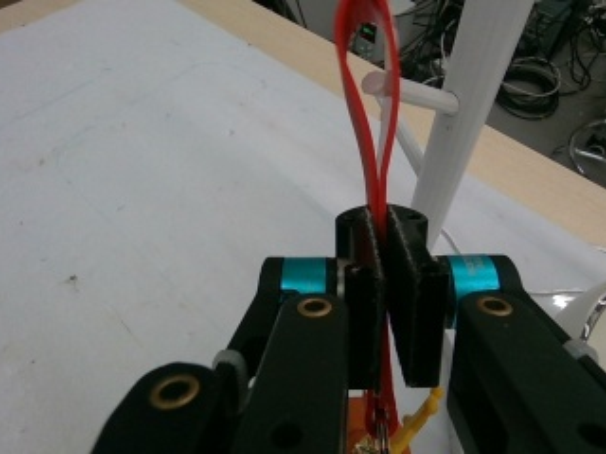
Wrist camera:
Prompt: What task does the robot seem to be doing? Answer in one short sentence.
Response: It seems to be hanging a looped strap on a peg of a white stand, or taking it off.

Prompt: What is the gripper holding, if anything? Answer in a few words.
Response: A red looped strap

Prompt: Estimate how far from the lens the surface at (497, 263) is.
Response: about 8.2 centimetres

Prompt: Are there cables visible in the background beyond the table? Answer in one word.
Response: Yes

